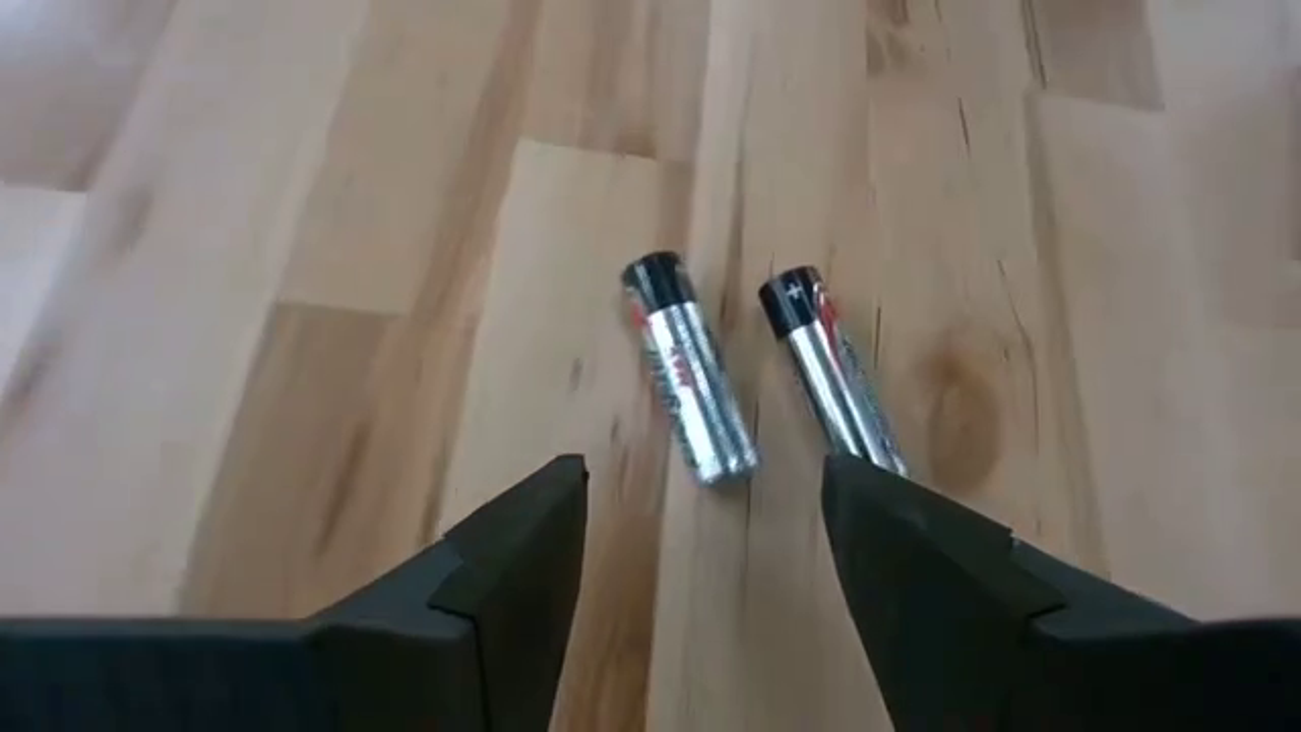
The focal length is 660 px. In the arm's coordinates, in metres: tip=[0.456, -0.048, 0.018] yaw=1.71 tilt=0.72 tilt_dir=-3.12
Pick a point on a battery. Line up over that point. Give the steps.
Battery: at (679, 348)
Going straight down, the gripper lands at: (691, 512)
Error right in the image ≈ -0.004 m
Error up in the image ≈ 0.032 m
Image right, in the arm's axes = (cos(yaw), sin(yaw)) = (cos(1.71), sin(1.71)) = (-0.139, 0.990)
Image up, in the arm's axes = (-sin(yaw), cos(yaw)) = (-0.990, -0.139)
Move = error right × image right + error up × image up = -0.004 × (-0.139, 0.990) + 0.032 × (-0.990, -0.139) = (-0.031, -0.008) m
Goal = tip + move = (0.456, -0.048) + (-0.031, -0.008) = (0.425, -0.056) m
Length of the move = √((-0.031)² + (-0.008)²) = 0.032 m
Lined up to begin with (within 0.02 m)? 0.032 ≥ 0.02, so no
